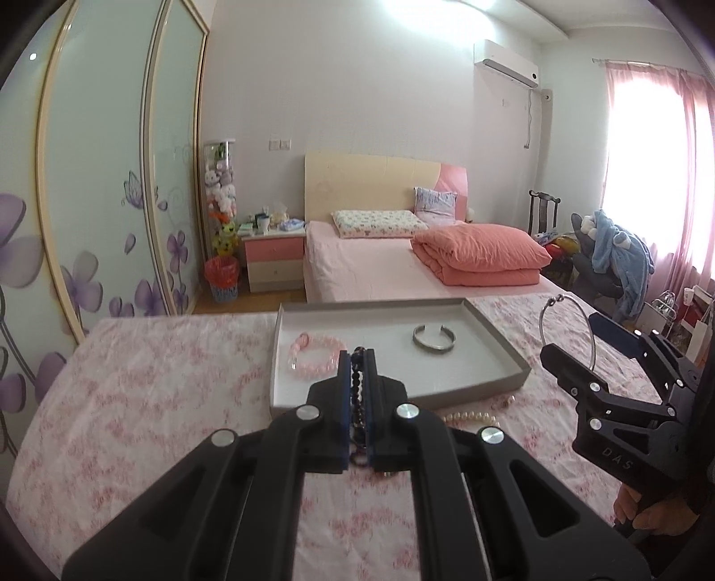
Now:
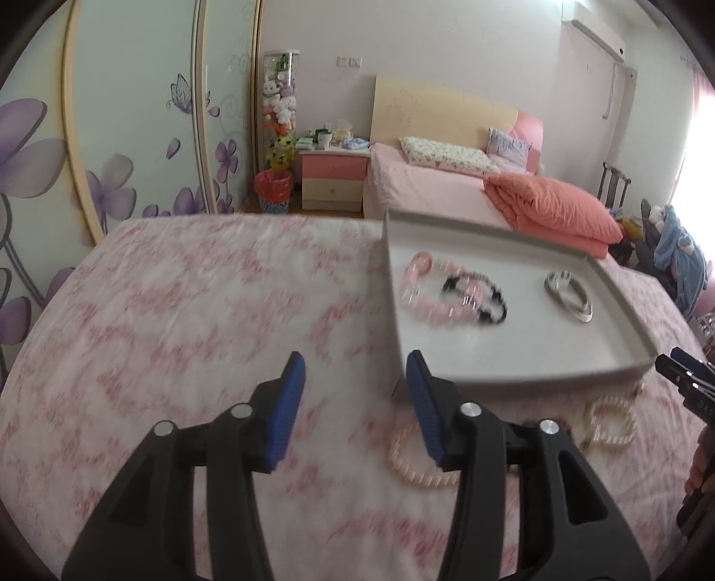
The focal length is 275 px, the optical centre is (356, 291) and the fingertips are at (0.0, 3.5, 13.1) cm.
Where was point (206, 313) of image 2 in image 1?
[171, 383]
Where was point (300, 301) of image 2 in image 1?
[226, 372]
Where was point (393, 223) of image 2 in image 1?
[286, 314]
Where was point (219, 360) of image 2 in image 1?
[181, 409]
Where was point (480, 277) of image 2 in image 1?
[346, 342]
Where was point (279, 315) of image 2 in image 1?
[214, 382]
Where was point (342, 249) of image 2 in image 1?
[254, 336]
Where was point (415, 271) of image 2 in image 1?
[297, 347]
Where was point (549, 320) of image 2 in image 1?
[411, 361]
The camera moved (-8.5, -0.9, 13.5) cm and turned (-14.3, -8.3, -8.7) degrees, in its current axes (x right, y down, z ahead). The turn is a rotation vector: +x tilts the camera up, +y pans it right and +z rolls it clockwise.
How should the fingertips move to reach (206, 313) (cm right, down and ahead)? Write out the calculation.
In image 1: (171, 383)
Lens distortion: too large to triangulate
Depth by eye ≈ 20.5 cm
Right of the camera ≈ -12.5 cm
Down from the camera ≈ 1.8 cm
Offset = (right, down, depth) - fingertips = (-12.5, 1.8, 20.5) - (0.0, 3.5, 13.1) = (-12.5, -1.7, 7.4) cm
Between the fingers? no
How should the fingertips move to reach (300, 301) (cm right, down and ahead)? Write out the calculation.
In image 1: (226, 372)
Lens distortion: too large to triangulate
Depth by eye ≈ 22.7 cm
Right of the camera = (x - centre x) · depth / focal length = (300 - 356) · 22.7 / 275 = -4.6 cm
Down from the camera = (y - centre y) · depth / focal length = (301 - 291) · 22.7 / 275 = 0.8 cm
Offset = (right, down, depth) - fingertips = (-4.6, 0.8, 22.7) - (0.0, 3.5, 13.1) = (-4.6, -2.7, 9.6) cm
Between the fingers? no
